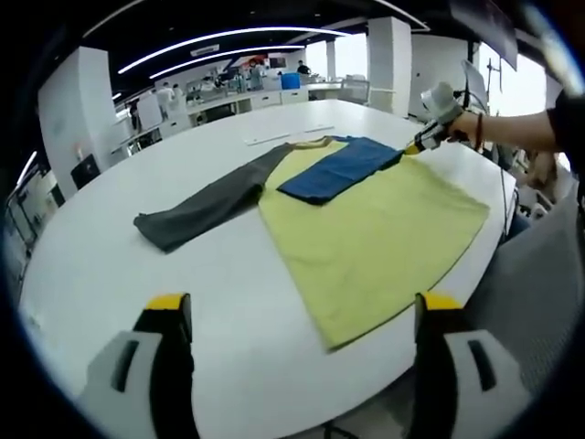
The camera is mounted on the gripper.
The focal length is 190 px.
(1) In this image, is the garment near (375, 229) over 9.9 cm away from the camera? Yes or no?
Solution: Yes.
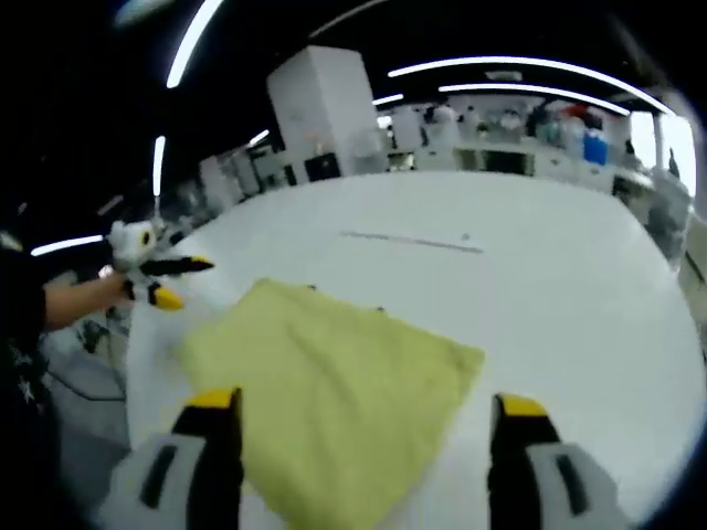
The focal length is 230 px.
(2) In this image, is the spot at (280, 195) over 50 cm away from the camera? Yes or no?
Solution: Yes.
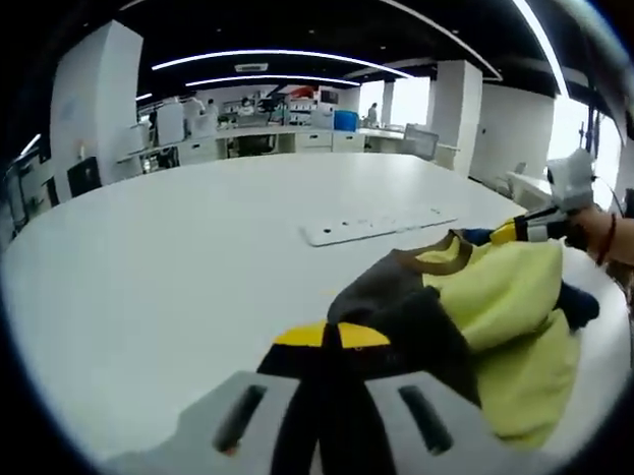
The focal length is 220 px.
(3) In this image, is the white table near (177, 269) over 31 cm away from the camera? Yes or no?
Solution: No.
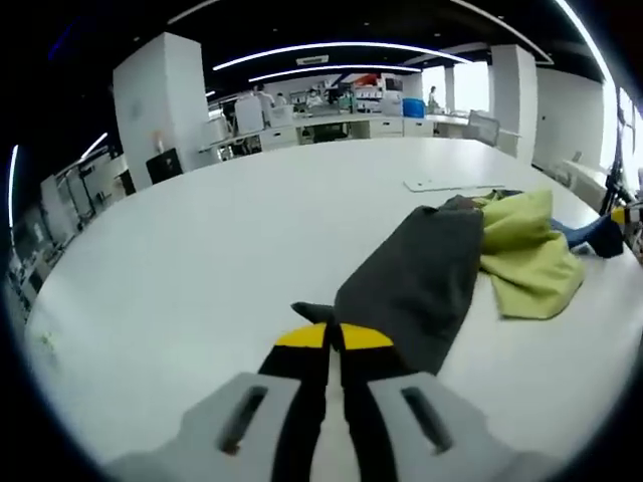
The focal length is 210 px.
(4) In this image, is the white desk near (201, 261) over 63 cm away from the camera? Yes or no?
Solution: No.
